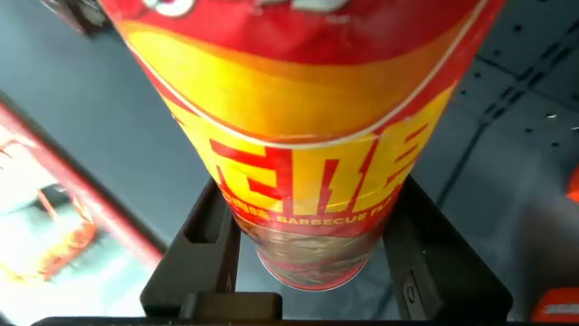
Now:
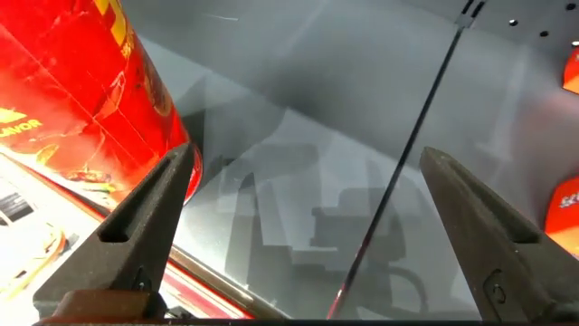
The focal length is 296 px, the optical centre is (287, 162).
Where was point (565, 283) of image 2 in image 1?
on the gripper
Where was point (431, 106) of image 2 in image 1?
[445, 198]
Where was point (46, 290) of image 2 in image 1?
on the gripper
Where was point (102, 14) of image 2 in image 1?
moved
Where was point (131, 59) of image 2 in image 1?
moved
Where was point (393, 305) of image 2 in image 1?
out of view
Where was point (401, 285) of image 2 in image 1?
out of view
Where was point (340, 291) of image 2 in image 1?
out of view
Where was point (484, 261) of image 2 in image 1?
on the gripper
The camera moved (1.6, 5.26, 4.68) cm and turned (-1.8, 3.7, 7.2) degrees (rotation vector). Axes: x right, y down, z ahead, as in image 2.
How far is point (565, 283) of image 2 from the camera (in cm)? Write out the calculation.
Same point in image 1: it moves with the camera, so can't triangulate
Estimated depth ≈ 6.3 cm
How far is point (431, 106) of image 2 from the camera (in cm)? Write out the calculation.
Same point in image 1: (445, 198)
Lens distortion: small
With the camera's turn undone = (445, 198) rotated by (1.8, -3.7, -7.2) degrees = (423, 169)
Disparity in y = 169 − 106 = 63 px
Pixels from centre = 169 − 162 = 7 px
Depth = (focal length × move down − pixels from centre × move ahead) / disparity = (296 × 5.26 − 7 × 4.68) / 63 = (1556.96 − 32.76) / 63 = 1524.2 / 63 = 24.2 cm
